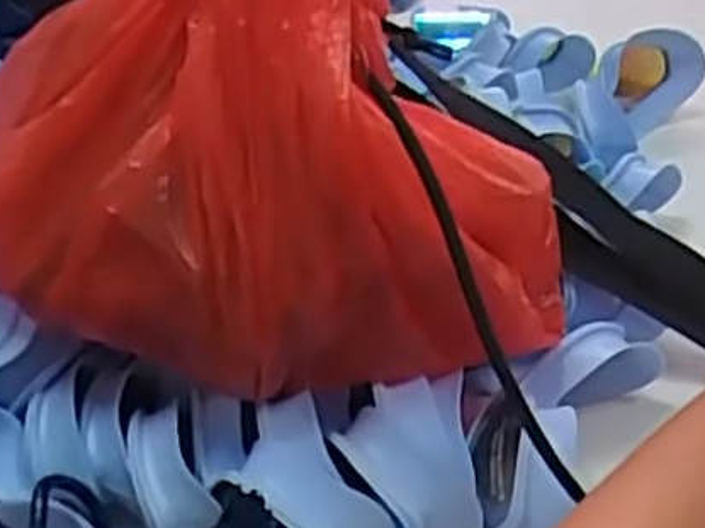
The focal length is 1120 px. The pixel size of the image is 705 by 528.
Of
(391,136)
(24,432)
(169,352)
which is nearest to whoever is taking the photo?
(391,136)

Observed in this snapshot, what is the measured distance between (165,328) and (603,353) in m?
0.186

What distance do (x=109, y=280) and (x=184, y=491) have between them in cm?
8.8

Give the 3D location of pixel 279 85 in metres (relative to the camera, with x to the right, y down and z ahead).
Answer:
(-0.025, -0.062, 0.400)

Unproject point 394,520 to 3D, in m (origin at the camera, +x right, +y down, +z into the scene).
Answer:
(0.017, 0.100, 0.447)

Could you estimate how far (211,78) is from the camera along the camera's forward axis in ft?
1.349

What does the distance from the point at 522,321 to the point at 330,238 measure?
3.94 inches

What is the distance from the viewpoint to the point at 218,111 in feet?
1.346

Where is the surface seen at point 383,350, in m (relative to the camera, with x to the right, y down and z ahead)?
(0.013, 0.035, 0.457)

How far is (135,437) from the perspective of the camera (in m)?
0.468

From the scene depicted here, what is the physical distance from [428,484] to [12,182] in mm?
192

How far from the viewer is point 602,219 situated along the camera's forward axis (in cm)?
54.0

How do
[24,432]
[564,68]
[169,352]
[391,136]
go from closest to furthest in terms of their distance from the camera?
[391,136]
[169,352]
[24,432]
[564,68]

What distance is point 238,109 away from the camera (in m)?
0.406

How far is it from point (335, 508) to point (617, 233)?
0.661ft

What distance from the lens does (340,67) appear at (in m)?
0.391

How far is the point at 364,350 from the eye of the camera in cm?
45.3

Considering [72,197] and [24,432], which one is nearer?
[72,197]

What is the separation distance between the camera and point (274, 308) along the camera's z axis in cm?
42.6

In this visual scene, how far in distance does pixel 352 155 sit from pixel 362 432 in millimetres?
120

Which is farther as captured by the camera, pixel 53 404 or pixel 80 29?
pixel 53 404

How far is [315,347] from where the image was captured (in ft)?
1.445

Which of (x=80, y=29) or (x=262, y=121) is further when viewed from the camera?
(x=80, y=29)
